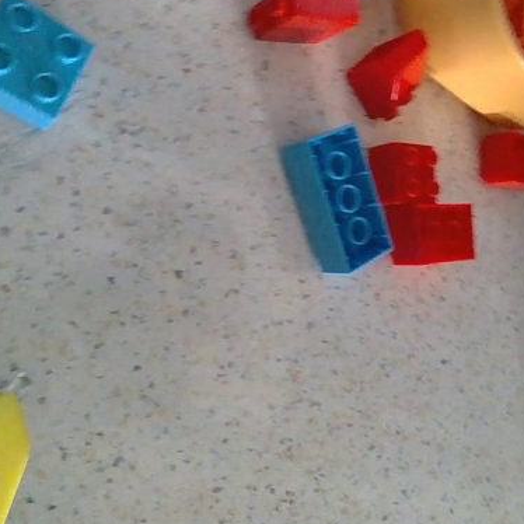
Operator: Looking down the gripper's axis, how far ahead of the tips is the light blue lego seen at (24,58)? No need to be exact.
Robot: 11 cm.
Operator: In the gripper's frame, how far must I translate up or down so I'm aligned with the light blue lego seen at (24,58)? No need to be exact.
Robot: 4 cm up.
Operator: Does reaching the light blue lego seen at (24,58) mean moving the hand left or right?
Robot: Left.
